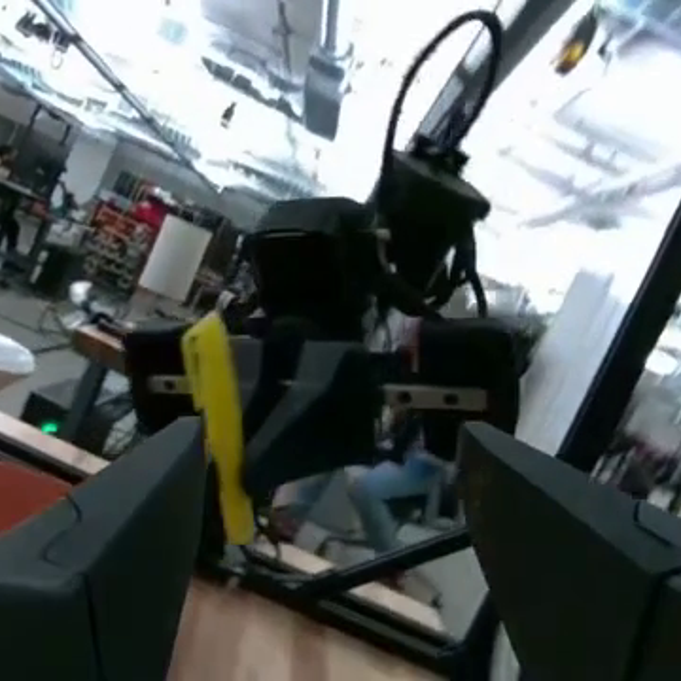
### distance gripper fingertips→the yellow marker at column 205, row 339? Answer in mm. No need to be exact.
~109 mm

